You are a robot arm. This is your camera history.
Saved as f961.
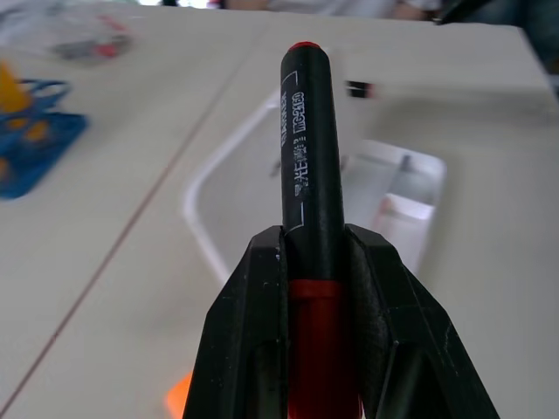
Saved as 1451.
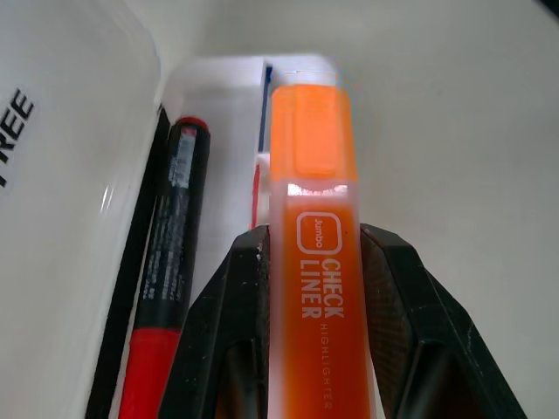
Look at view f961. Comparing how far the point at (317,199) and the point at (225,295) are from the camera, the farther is the point at (317,199).
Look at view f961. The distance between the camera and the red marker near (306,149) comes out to 100 millimetres.
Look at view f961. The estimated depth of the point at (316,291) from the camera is 80 millimetres.
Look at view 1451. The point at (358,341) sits 82 millimetres from the camera.
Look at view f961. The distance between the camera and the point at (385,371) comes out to 60 millimetres.
